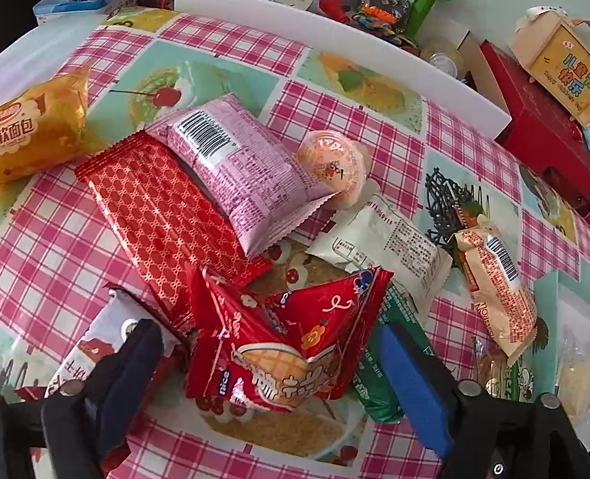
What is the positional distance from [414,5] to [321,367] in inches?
22.50

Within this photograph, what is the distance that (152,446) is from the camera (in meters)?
0.116

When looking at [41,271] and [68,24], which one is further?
[68,24]

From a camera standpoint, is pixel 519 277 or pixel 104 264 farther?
pixel 519 277

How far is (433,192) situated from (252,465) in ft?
0.720

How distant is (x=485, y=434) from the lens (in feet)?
0.182

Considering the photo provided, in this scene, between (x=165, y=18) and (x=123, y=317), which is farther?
(x=165, y=18)

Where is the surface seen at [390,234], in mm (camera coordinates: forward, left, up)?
(182, -56, 3)

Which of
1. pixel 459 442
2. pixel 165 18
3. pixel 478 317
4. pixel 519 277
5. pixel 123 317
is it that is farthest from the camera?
pixel 165 18

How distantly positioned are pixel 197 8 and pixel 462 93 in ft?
0.992

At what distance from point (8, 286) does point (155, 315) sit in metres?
0.101

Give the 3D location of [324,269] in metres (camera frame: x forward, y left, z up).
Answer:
(0.181, -0.017, -0.017)

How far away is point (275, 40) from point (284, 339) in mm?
257

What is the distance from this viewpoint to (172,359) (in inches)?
4.67

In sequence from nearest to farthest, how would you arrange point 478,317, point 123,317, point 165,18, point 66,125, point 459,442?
point 459,442, point 123,317, point 66,125, point 478,317, point 165,18

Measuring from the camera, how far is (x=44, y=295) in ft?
0.425

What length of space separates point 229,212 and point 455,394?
0.133m

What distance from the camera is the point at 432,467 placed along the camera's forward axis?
0.142 meters

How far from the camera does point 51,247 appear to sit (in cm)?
14.2

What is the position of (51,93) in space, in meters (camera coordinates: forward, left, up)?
(0.128, 0.139, 0.086)

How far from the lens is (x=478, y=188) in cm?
24.4

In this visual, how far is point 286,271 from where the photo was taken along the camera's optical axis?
17.5 cm

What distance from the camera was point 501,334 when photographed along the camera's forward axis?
17.2 cm
